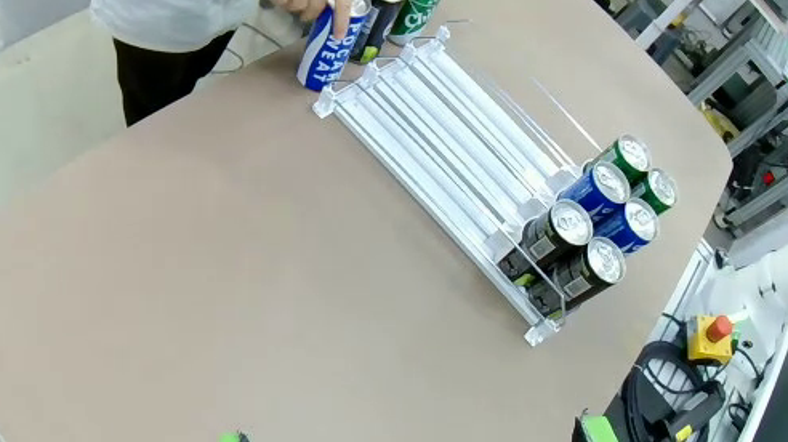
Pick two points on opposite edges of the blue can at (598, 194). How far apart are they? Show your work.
Actual span ≈ 5.2 cm
Opposite edges: (581, 175), (614, 211)
Span in the image = sqrt((614 - 581)^2 + (211 - 175)^2) = 49 px
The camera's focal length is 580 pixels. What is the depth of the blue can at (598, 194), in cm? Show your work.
Depth = focal length * actual span / span in the image = 580 * 5.2 / 49 = 61.6 cm
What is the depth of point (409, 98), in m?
0.713
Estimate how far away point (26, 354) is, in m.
0.459
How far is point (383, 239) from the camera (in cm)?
62.9
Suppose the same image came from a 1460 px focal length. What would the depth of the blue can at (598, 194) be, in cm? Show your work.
Depth = focal length * actual span / span in the image = 1460 * 5.2 / 49 = 154.9 cm
